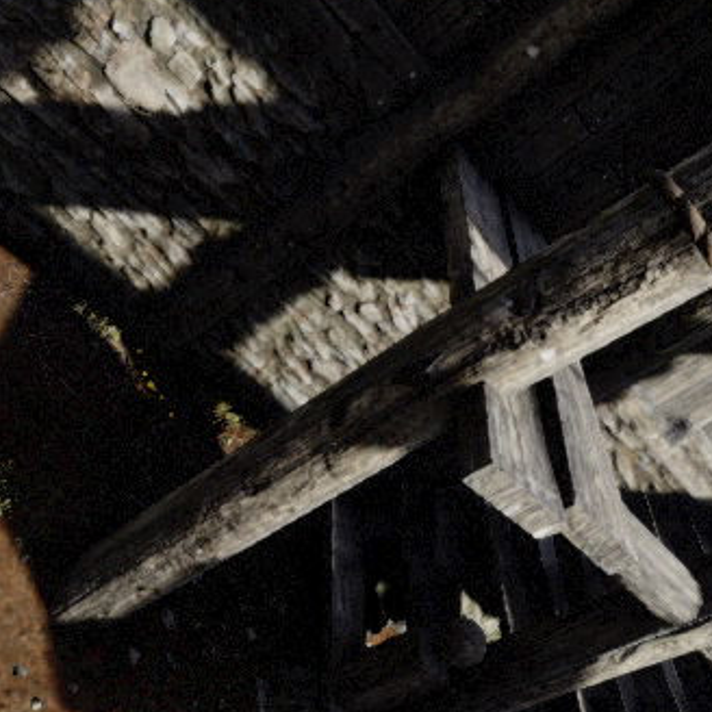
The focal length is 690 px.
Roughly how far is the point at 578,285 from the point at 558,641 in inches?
100.0

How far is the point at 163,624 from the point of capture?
4.12m

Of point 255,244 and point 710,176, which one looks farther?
point 255,244

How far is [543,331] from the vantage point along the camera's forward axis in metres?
2.61

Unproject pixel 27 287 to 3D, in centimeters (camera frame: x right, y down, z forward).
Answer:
(-231, -47, 472)

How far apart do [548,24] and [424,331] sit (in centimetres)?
221

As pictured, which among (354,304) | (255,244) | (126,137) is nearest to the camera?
(126,137)

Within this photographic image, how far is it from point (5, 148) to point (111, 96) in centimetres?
83

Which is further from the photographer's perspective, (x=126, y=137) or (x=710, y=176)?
(x=126, y=137)

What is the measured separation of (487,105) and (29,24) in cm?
267

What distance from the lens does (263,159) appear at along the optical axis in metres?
4.47

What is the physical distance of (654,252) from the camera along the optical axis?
8.11 ft

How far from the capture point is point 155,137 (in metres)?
4.30

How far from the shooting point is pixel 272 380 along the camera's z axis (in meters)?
5.57

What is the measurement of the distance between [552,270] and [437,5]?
2.21 m

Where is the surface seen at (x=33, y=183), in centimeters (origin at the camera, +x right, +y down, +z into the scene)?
(-213, -113, 448)

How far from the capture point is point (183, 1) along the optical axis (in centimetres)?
389

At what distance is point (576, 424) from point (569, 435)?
145mm

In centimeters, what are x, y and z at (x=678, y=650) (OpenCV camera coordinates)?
(178, 165, 394)

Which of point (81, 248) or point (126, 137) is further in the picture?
point (81, 248)

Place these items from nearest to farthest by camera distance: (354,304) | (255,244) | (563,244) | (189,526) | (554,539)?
1. (563,244)
2. (189,526)
3. (255,244)
4. (354,304)
5. (554,539)

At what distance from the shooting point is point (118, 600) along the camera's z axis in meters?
3.50

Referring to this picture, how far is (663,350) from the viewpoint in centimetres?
537
